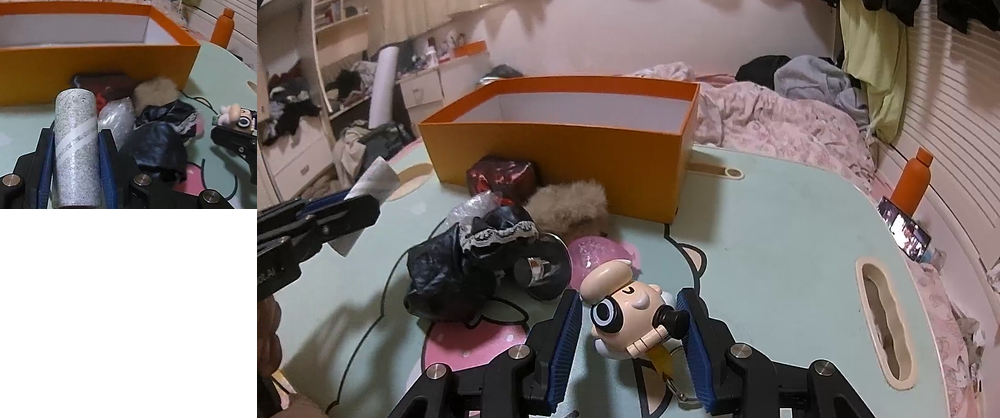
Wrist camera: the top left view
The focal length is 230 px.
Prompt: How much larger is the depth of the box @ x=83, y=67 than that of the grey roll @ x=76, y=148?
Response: By about 0.101 meters.

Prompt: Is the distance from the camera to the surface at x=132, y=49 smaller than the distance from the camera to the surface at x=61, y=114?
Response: no

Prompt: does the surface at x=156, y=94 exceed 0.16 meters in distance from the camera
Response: yes

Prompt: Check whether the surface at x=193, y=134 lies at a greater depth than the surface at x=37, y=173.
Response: yes

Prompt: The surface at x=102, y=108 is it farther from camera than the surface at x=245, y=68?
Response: no

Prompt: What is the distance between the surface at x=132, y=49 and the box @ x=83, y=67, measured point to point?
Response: Somewhere around 0.049 meters.

